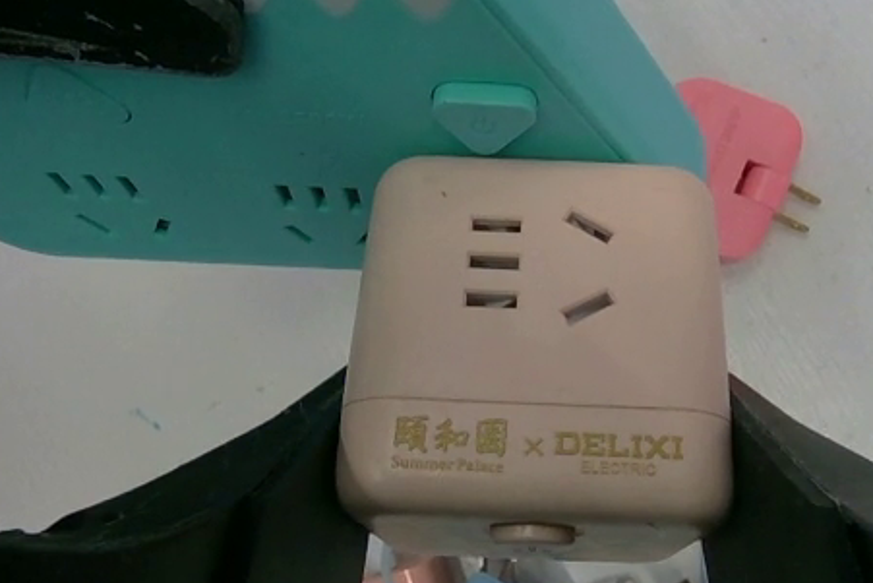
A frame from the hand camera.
If the robot shifts sideways to the camera's left, does it go toward or away from the pink plug at pixel (x=742, y=159)?
Options: away from | toward
=> away from
Making a two-panel strip of the beige cube plug at pixel (x=533, y=355) and the pink plug at pixel (x=742, y=159) arranged as they are in the photo, which panel goes on the left, the beige cube plug at pixel (x=533, y=355) or the pink plug at pixel (x=742, y=159)?
Options: the pink plug | the beige cube plug
=> the beige cube plug
